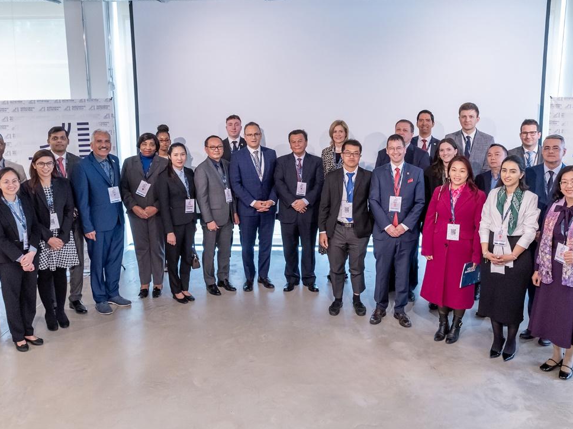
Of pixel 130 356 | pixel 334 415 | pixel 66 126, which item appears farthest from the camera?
pixel 66 126

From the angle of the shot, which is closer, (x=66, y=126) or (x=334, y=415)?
(x=334, y=415)

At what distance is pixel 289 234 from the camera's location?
5.20m

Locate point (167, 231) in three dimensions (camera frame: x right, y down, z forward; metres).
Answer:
(-1.13, 0.17, 4.87)

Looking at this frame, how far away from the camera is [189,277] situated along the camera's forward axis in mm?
5158

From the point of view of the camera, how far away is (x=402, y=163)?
4268 mm

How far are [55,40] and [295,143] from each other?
4.20 metres

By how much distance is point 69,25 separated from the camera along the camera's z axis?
6.43m

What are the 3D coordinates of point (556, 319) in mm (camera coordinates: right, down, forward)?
(1839, 720, 3387)

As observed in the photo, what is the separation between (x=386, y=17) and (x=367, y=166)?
1867 mm

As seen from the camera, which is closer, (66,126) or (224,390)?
(224,390)

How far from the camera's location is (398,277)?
4.41m

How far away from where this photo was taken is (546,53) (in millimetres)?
6160

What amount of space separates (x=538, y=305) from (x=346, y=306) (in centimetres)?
183

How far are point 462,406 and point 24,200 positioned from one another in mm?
3440

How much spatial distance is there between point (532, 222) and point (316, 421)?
1970 millimetres

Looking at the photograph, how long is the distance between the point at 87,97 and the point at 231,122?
223cm

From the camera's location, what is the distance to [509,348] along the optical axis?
3.74 m

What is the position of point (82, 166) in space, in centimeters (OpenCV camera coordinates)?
(-178, -42, 451)

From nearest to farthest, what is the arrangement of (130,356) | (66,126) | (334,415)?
(334,415) → (130,356) → (66,126)

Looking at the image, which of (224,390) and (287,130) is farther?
(287,130)

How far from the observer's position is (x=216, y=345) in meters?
4.08

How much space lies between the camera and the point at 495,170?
437 centimetres
